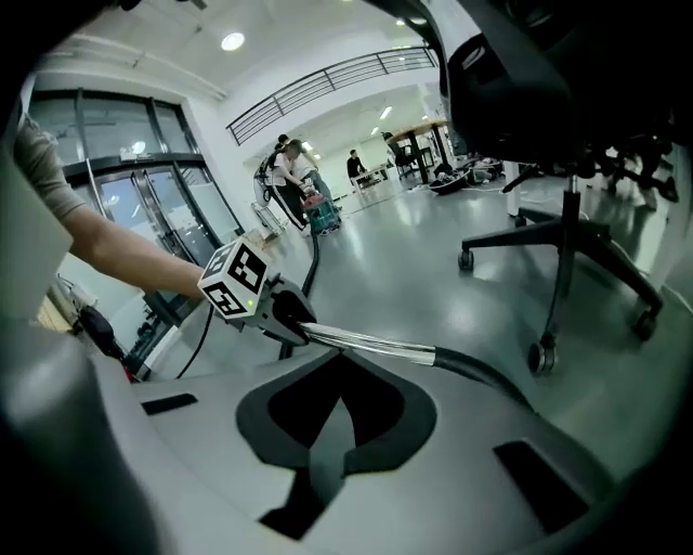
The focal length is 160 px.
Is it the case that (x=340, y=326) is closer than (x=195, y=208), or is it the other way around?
(x=340, y=326)

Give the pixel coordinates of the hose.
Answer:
(487, 374)

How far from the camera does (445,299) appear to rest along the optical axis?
1.492ft

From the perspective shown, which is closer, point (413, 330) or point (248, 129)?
point (413, 330)

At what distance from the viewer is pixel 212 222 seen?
292.2cm

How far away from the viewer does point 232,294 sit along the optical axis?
0.570ft

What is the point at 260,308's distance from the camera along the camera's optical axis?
0.804ft

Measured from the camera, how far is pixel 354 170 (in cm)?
483.0

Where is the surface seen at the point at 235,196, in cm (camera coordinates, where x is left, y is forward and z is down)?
(255.2, 336.6, -180.2)

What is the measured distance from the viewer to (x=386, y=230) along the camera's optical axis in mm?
1154

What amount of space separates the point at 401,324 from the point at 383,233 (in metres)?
0.790

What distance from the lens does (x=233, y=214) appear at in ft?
11.546

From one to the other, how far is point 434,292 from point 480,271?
184 mm

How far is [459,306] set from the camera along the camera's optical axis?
41.2cm

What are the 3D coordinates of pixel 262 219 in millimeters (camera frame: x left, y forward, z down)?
(2145, 4124, -1415)

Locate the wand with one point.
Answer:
(368, 344)

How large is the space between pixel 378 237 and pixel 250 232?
319.3cm

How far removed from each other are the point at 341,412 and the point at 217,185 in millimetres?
4770

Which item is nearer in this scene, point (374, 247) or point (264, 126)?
point (374, 247)
